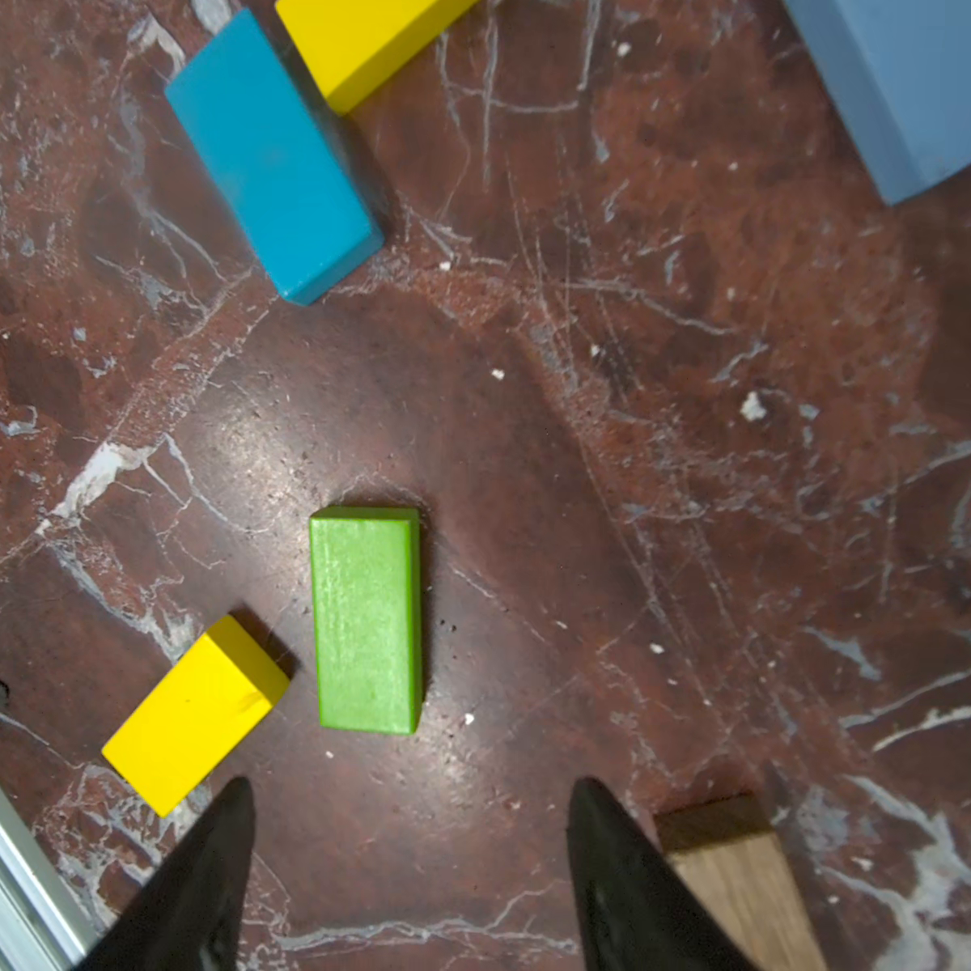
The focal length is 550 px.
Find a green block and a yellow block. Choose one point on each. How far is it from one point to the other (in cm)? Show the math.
Green block: pixel (365, 548), depth ~ 15.0 cm
Yellow block: pixel (225, 682), depth ~ 16.7 cm
Offset in the image plane ~ 5.9 cm
Depth offset = 16.7 - 15.0 = 1.7 cm
Total distance = sqrt(offset in the image plane**2 + depth offset**2) = sqrt(5.9**2 + 1.7**2) = 6.1 cm
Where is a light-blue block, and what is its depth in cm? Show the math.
Position in the image: (246, 116)
Edges: (219, 190), (324, 129)
Size in the image = sqrt((324 - 219)**2 + (190 - 129)**2) = 121 px
Real size ~ 3.1 cm
Depth = focal length * real size / size in the image = 550 * 3.1 / 121 = 14.1 cm
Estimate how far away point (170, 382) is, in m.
0.170
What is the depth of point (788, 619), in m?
0.146
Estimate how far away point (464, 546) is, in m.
0.160
